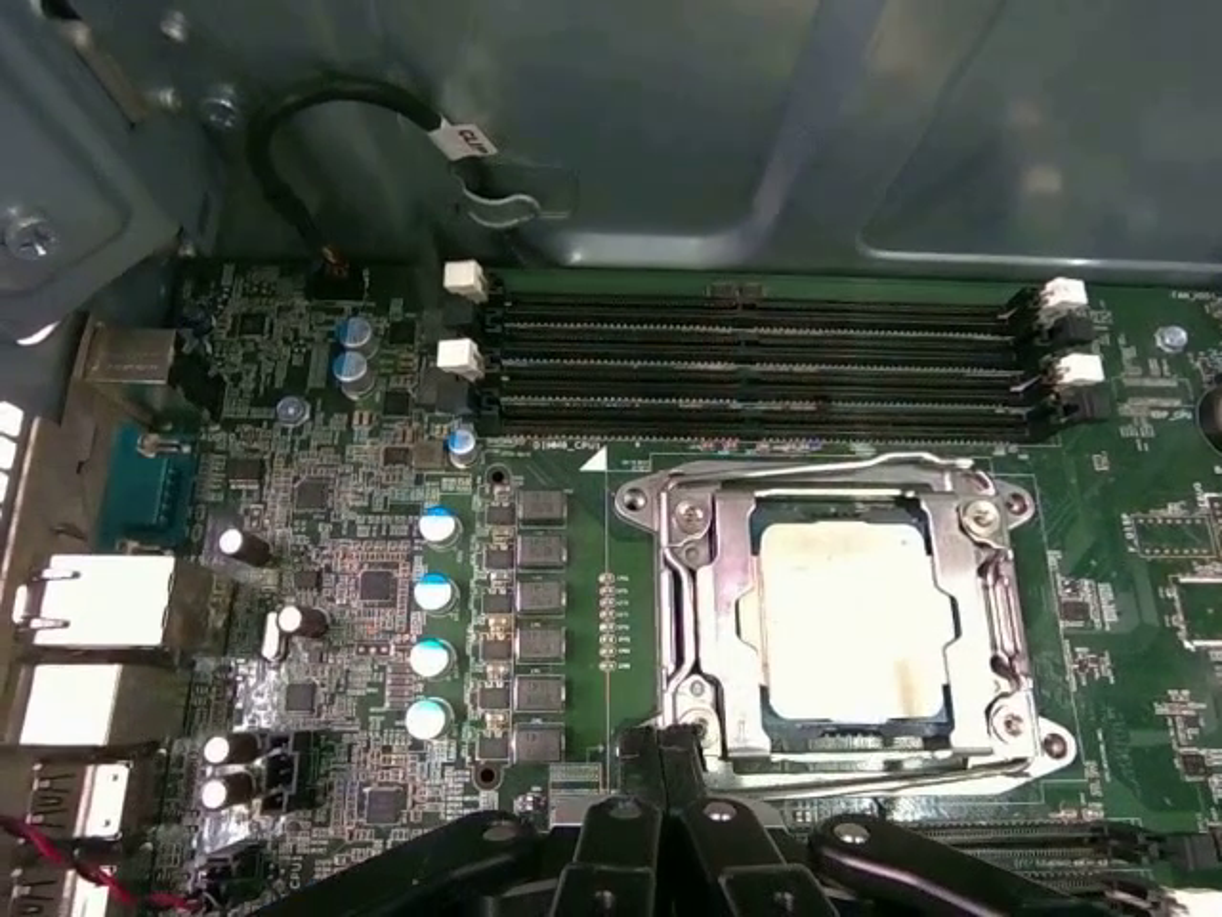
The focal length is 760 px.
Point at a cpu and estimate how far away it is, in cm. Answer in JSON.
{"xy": [854, 621], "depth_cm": 16.9}
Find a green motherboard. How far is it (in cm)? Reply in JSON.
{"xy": [325, 554], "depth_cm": 17.4}
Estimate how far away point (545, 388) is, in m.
0.185
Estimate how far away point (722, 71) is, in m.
0.143
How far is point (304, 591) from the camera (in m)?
0.171
